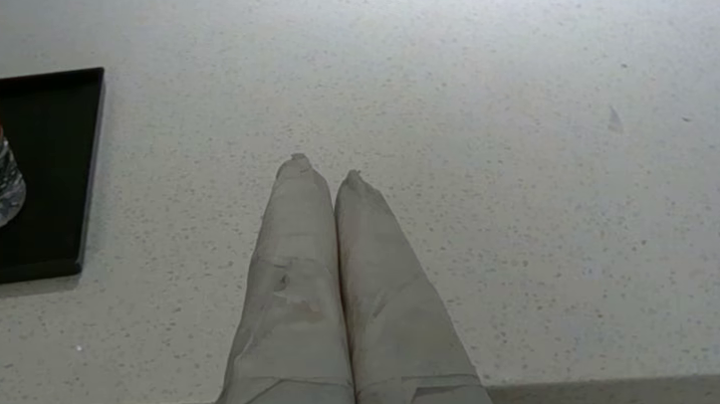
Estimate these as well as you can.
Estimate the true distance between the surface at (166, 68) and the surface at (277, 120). 13.8 centimeters
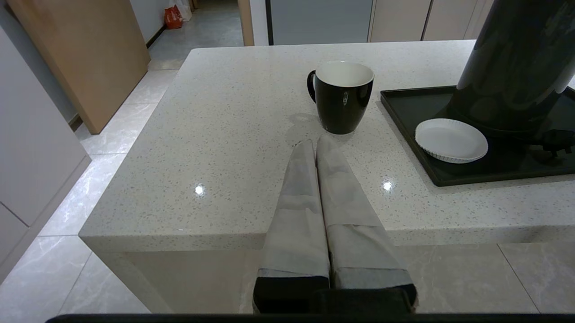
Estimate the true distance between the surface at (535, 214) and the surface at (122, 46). 269.9 centimeters
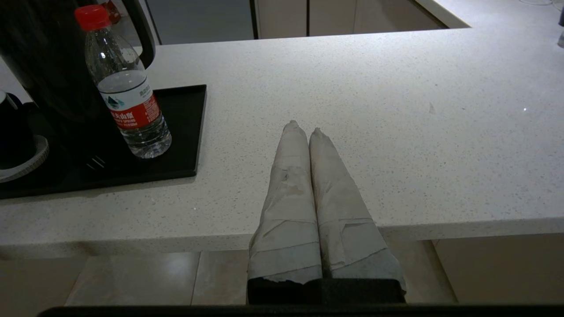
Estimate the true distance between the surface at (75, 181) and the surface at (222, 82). 32.8 centimeters
